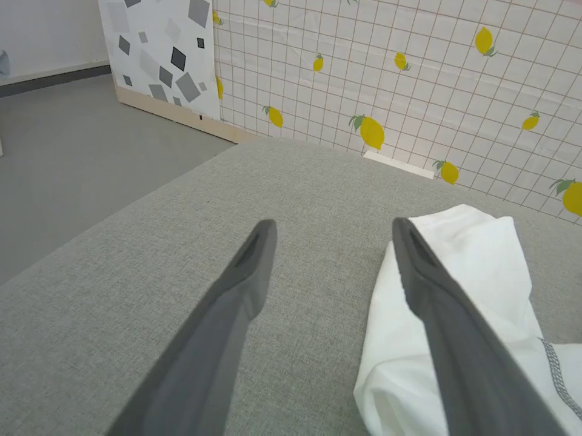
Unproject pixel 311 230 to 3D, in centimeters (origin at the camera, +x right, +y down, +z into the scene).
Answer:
(1.9, 1.1, 28.4)

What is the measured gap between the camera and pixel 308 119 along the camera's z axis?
3.252 ft

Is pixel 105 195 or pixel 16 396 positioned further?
pixel 105 195

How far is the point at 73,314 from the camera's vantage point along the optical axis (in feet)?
0.688

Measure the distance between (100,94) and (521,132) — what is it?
1718 mm

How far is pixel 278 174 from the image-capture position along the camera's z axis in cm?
37.0

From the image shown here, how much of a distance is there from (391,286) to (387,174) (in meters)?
0.201

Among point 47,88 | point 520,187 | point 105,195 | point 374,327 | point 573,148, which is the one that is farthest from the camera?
point 47,88

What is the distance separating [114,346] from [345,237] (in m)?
0.189

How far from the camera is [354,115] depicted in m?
0.908

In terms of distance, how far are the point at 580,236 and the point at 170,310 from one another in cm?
44.2

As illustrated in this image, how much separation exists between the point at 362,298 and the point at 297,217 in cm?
10.8

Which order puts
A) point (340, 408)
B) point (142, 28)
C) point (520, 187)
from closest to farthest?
point (340, 408) → point (520, 187) → point (142, 28)

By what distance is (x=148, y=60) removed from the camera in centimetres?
116.2

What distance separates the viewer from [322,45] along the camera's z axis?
33.04 inches

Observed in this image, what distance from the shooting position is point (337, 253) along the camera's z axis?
259 millimetres

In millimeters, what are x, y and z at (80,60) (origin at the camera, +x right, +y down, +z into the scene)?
(-1058, -792, 1538)

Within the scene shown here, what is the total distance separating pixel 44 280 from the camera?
23.0 cm

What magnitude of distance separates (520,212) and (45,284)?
1.584 feet

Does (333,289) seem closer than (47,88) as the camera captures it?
Yes

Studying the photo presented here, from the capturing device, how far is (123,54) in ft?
3.937

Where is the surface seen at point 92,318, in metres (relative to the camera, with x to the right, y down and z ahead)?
(-0.130, 0.066, 0.208)

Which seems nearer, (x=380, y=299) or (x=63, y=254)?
(x=380, y=299)
